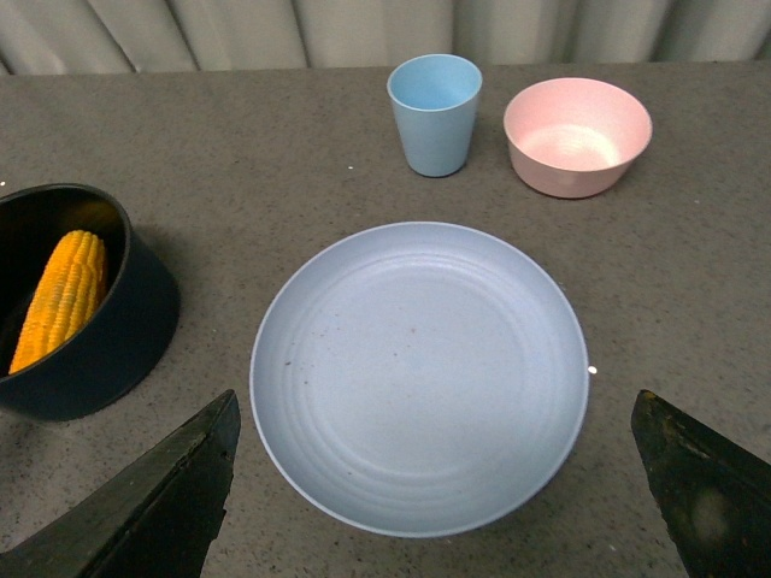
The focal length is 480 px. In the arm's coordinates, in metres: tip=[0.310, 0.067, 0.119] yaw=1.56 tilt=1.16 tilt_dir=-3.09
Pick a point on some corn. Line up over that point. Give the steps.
Corn: at (70, 289)
Where the gripper would land: (449, 555)
Offset right in the picture ~ -0.273 m
Offset up in the picture ~ 0.171 m
Picture right, in the arm's axes = (cos(yaw), sin(yaw)) = (cos(1.56), sin(1.56)) = (0.011, 1.000)
Picture up, in the arm's axes = (-sin(yaw), cos(yaw)) = (-1.000, 0.011)
Move = offset right * picture right + offset up * picture up = -0.273 * (0.011, 1.000) + 0.171 * (-1.000, 0.011) = (-0.174, -0.271) m
Target = tip + move = (0.310, 0.067) + (-0.174, -0.271) = (0.136, -0.204) m
Length of the move = sqrt((-0.174)**2 + (-0.271)**2) = 0.322 m
Lined up before the move (within 0.02 m)? 0.322 >= 0.02, so no
